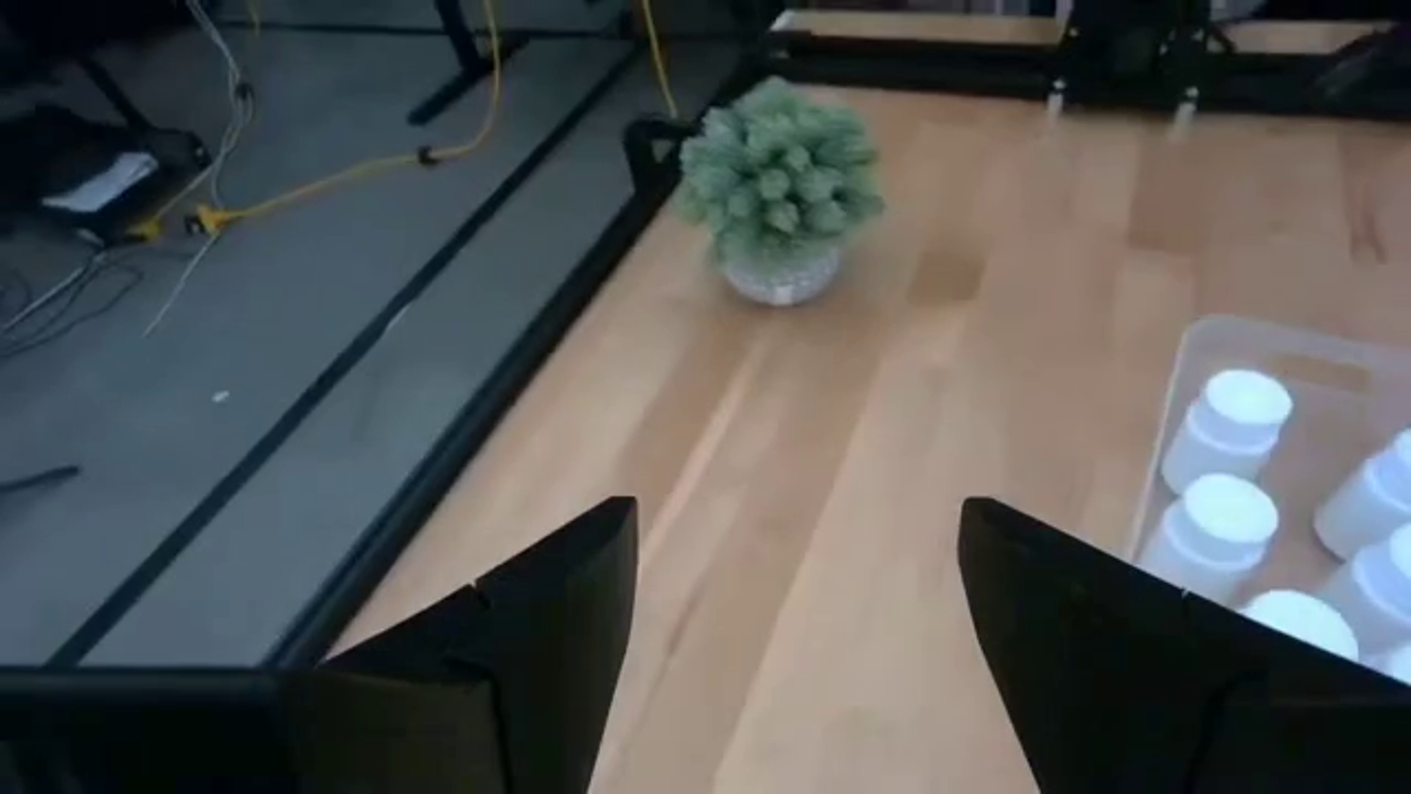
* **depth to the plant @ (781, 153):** 475 millimeters
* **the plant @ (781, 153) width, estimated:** 133 millimeters
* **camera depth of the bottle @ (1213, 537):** 321 millimeters
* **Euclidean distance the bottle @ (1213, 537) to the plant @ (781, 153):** 330 millimeters
